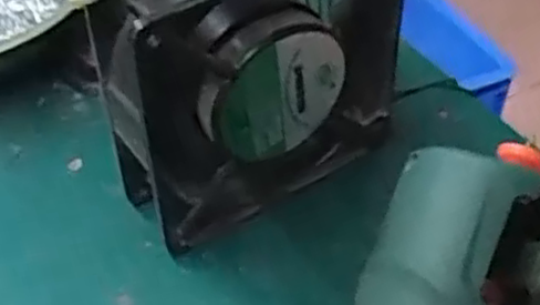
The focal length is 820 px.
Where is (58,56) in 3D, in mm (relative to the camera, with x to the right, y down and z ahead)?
(-111, -50, 432)

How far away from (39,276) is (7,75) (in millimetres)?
136

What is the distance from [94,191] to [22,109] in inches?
2.73

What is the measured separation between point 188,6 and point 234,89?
45mm

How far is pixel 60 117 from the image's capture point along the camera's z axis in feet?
1.349

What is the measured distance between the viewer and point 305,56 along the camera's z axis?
12.33 inches

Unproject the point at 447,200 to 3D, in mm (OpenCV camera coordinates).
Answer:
(42, 11, 192)

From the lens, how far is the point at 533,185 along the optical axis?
0.192 m

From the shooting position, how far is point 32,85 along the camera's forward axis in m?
0.427

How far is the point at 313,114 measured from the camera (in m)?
0.340

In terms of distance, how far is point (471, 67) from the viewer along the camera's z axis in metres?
0.940

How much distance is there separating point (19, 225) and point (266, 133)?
12.0cm

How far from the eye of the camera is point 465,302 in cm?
18.3

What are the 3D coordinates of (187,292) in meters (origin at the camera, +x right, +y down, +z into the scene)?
(-0.033, 0.056, 0.330)

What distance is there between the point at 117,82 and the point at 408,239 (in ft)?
0.494

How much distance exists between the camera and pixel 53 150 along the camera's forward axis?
39.3cm

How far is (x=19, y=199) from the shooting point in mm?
375
